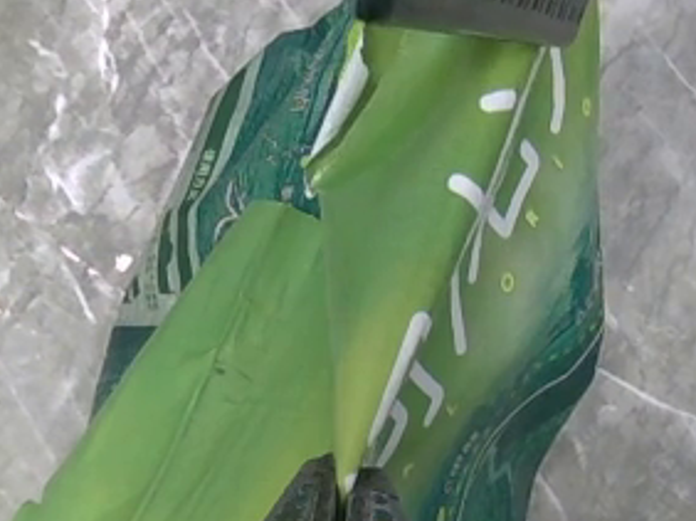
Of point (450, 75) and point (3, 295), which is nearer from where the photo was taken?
point (450, 75)

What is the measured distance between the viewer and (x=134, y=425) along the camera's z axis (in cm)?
20.2

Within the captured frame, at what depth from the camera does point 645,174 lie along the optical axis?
14.12 inches

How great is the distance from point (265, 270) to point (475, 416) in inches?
2.11

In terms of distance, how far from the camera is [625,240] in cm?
35.0

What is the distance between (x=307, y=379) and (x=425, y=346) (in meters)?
0.04

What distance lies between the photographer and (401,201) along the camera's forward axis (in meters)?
0.16

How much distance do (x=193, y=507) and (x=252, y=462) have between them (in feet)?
0.05

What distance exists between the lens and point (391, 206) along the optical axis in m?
0.16

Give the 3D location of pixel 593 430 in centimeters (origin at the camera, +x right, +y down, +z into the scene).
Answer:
(8.5, 5.9, 32.7)

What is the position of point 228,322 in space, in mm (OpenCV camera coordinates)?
(-25, 13, 204)

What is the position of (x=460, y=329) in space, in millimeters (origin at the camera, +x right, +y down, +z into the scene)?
(20, 13, 174)

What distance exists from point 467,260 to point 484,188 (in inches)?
0.53

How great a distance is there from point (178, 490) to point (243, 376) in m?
0.03

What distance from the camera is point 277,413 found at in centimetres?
19.1

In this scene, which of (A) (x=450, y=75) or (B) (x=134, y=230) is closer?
(A) (x=450, y=75)

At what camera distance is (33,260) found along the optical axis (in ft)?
1.12

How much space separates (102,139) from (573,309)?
20.8 cm

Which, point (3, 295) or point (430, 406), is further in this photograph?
point (3, 295)

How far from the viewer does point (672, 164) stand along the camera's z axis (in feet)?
1.18

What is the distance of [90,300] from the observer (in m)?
0.34
